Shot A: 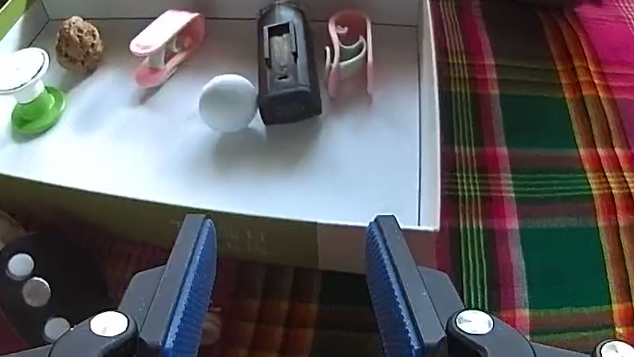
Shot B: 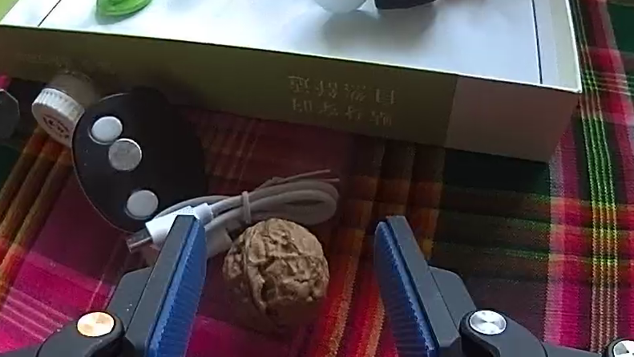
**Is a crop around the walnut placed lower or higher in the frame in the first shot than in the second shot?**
higher

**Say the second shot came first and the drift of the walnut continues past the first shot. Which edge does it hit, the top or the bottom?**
the top

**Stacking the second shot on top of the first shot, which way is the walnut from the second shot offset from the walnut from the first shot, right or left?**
right

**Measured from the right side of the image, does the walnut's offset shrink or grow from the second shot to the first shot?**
grow

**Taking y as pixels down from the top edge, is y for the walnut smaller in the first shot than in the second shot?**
yes

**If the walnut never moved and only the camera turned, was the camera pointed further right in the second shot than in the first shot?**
no

